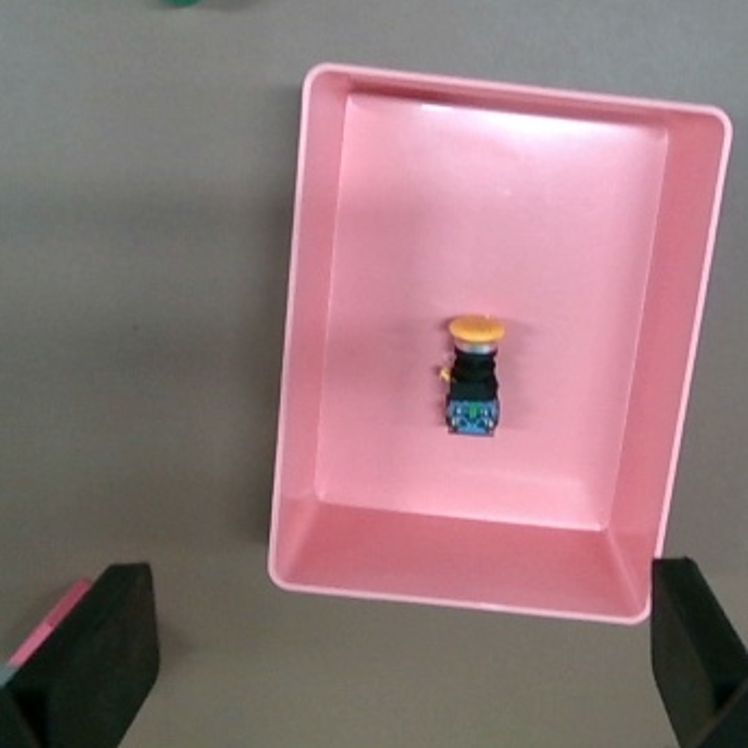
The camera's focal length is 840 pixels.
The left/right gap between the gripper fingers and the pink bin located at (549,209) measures 3 inches to the right.
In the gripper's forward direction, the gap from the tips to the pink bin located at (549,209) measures 17 inches.
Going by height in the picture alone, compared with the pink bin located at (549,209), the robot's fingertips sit lower.
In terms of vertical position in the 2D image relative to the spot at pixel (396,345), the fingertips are further down.
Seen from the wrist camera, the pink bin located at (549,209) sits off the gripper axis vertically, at 2 inches up.
